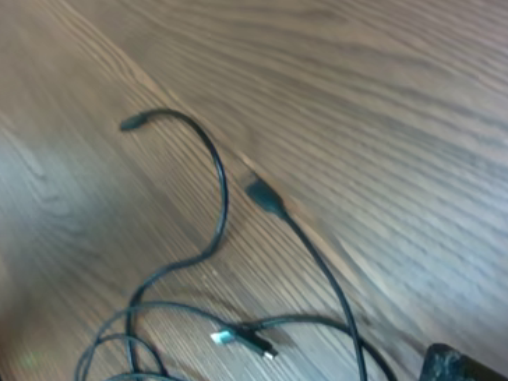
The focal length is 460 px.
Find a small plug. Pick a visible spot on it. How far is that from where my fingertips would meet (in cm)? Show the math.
Where the fingertips would meet: pixel (206, 364), depth ≈ 9.5 cm
Small plug: pixel (230, 335), depth ≈ 32.8 cm
Forward = object depth - fingertip depth = 32.8 - 9.5 = 23.3 cm
Right of the fingertips ≈ 1.7 cm
Down from the fingertips ≈ 6.5 cm
Distance = √(forward² + right² + down²) = √(23.3² + 1.7² + 6.5²) = 24.2 cm
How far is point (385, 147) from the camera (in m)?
0.29
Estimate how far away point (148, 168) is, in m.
0.41
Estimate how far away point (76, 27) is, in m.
0.51
